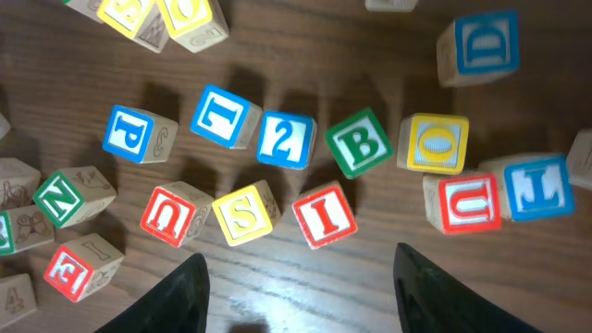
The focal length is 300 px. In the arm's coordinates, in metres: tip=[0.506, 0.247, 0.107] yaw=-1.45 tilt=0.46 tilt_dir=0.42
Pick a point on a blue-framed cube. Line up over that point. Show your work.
Blue-framed cube: at (289, 129)
Going straight down, the gripper lands at: (313, 226)
Error right in the image ≈ -0.014 m
Error up in the image ≈ 0.056 m
Image right, in the arm's axes = (cos(yaw), sin(yaw)) = (cos(-1.45), sin(-1.45)) = (0.121, -0.993)
Image up, in the arm's axes = (-sin(yaw), cos(yaw)) = (0.993, 0.121)
Move = error right × image right + error up × image up = -0.014 × (0.121, -0.993) + 0.056 × (0.993, 0.121) = (0.054, 0.021) m
Goal = tip + move = (0.506, 0.247) + (0.054, 0.021) = (0.560, 0.268) m
Length of the move = √(0.054² + 0.021²) = 0.058 m
Lined up before the move (within 0.02 m)? 0.058 ≥ 0.02, so no
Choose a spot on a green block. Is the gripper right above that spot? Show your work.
Green block: at (356, 138)
Going straight down, the gripper lands at: (313, 226)
Error right in the image ≈ 0.024 m
Error up in the image ≈ 0.051 m
Image right, in the arm's axes = (cos(yaw), sin(yaw)) = (cos(-1.45), sin(-1.45)) = (0.121, -0.993)
Image up, in the arm's axes = (-sin(yaw), cos(yaw)) = (0.993, 0.121)
Move = error right × image right + error up × image up = 0.024 × (0.121, -0.993) + 0.051 × (0.993, 0.121) = (0.054, -0.018) m
Goal = tip + move = (0.506, 0.247) + (0.054, -0.018) = (0.560, 0.229) m
Length of the move = √(0.054² + (-0.018)²) = 0.057 m
Lined up (within 0.02 m)? 0.057 ≥ 0.02, so no
